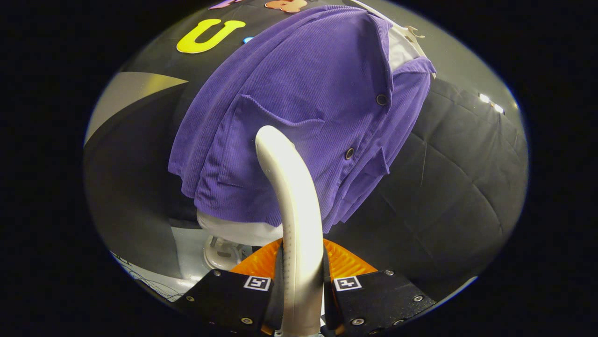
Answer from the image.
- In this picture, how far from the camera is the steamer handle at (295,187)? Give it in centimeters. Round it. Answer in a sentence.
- The camera is separated from the steamer handle at (295,187) by 12 cm.
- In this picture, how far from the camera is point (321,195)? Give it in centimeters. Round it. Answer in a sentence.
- The camera is separated from point (321,195) by 25 cm.
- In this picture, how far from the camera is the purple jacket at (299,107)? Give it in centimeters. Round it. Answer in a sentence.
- The camera is separated from the purple jacket at (299,107) by 17 cm.
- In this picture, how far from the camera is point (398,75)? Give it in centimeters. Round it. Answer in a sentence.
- The camera is separated from point (398,75) by 17 cm.
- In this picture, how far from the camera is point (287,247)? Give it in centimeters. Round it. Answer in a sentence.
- The camera is separated from point (287,247) by 10 cm.
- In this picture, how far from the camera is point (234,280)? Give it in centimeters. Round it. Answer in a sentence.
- The camera is separated from point (234,280) by 6 cm.
